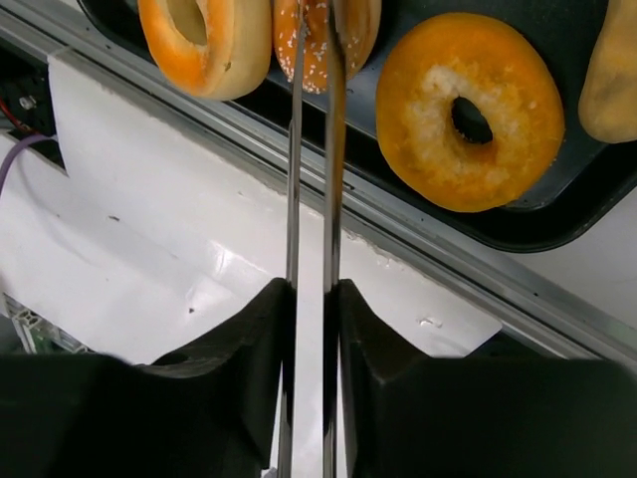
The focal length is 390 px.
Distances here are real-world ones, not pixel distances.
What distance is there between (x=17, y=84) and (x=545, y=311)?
471 mm

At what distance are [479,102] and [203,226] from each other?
25.3 centimetres

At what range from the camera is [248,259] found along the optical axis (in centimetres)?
34.9

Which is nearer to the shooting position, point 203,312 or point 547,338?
point 547,338

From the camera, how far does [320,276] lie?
12.57 inches

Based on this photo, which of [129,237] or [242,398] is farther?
[129,237]

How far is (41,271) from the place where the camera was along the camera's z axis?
558 mm

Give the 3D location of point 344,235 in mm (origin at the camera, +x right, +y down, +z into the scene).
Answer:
(13, 0, 288)

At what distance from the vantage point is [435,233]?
11.11 inches

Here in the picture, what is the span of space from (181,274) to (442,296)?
0.270m

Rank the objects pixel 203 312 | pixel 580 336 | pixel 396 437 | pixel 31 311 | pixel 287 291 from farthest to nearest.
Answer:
pixel 31 311
pixel 203 312
pixel 580 336
pixel 287 291
pixel 396 437

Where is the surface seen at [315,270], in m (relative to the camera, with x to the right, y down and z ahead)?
(-0.010, 0.028, 0.318)

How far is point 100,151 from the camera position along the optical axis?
1.140 feet

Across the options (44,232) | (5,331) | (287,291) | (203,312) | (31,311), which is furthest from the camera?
(5,331)

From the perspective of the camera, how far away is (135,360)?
595mm

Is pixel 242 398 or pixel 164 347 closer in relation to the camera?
pixel 242 398

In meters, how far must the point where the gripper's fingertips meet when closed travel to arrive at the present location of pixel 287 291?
0.012

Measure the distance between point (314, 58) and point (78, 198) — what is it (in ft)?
1.146

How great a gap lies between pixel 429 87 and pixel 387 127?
2.8cm

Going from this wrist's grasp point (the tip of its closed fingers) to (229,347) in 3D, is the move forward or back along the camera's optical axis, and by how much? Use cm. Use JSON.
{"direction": "back", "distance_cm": 6.8}

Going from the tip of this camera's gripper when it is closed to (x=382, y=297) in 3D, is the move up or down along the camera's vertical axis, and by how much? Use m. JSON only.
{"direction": "down", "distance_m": 0.029}

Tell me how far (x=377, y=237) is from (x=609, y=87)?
16.3 centimetres

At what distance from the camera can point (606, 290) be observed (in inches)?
9.43

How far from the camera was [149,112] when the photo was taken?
0.976 feet

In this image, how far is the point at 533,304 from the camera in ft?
0.919

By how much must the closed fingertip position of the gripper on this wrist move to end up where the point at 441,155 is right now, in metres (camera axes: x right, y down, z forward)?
(0.063, -0.060, 0.048)

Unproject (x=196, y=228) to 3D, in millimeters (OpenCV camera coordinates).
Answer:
(-119, -7, 354)
